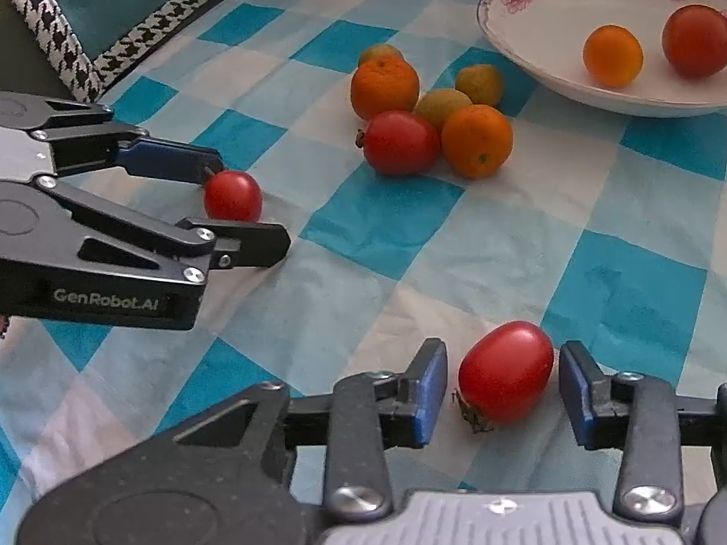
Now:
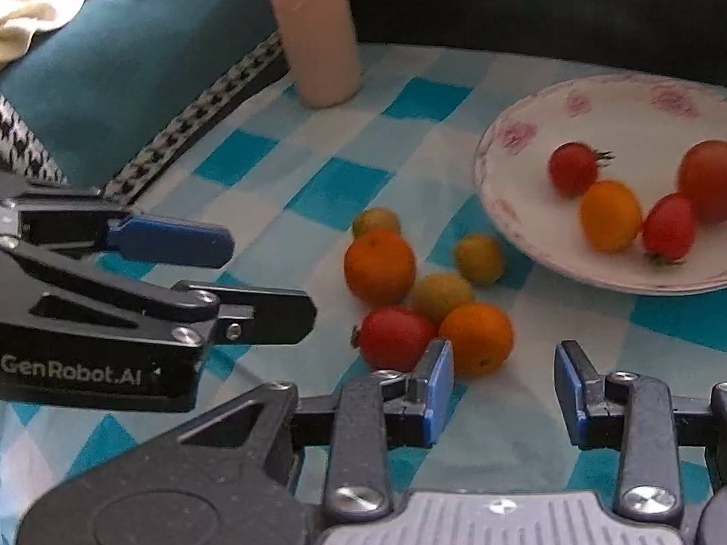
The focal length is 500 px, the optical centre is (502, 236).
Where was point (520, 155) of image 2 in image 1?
[518, 14]
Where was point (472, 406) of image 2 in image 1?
[470, 205]
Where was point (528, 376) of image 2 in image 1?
[525, 181]
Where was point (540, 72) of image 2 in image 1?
out of view
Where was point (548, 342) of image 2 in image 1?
[543, 156]
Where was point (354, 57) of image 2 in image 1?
out of view
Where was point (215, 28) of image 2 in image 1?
out of view
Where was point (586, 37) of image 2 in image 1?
out of view
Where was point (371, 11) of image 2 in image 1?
out of view
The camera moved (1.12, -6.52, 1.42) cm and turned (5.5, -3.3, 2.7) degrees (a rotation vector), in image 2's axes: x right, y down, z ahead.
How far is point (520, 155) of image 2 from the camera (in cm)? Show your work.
Same point in image 1: (518, 14)
Lens distortion: too large to triangulate
Estimated depth ≈ 29.4 cm
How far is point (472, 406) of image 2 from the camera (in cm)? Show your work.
Same point in image 1: (470, 205)
Lens distortion: too large to triangulate
Estimated depth ≈ 20.5 cm
